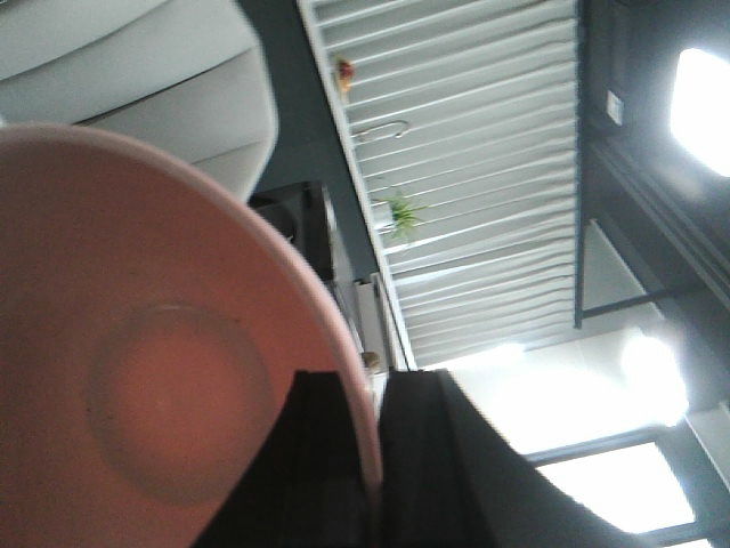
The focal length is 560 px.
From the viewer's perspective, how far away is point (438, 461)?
0.095m

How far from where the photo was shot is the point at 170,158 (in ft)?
0.401

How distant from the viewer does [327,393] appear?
113 millimetres

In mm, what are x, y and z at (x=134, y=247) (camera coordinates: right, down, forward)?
(-64, -4, 159)

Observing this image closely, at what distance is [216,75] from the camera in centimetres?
98.6

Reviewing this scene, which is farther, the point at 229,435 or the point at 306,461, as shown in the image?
the point at 229,435

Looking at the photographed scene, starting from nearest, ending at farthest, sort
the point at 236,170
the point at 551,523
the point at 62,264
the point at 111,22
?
the point at 551,523
the point at 62,264
the point at 111,22
the point at 236,170

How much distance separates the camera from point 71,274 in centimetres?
16.4

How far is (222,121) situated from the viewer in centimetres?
101.1

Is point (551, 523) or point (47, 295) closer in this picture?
point (551, 523)

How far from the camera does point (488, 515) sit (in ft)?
0.250

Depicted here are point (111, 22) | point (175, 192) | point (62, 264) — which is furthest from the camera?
point (111, 22)

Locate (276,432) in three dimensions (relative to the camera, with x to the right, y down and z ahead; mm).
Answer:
(-15, 31, 101)

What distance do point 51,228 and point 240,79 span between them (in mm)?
917

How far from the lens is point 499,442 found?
0.305ft

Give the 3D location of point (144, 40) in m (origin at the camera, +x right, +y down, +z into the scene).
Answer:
(-0.339, -0.343, 0.883)

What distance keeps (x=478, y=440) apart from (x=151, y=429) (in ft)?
0.393

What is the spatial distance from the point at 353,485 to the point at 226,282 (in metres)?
0.088

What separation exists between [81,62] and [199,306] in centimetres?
85.5

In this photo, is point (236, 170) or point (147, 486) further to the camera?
point (236, 170)

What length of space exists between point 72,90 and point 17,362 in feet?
2.857

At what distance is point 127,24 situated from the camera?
0.852 m

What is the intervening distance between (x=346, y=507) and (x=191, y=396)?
105 mm
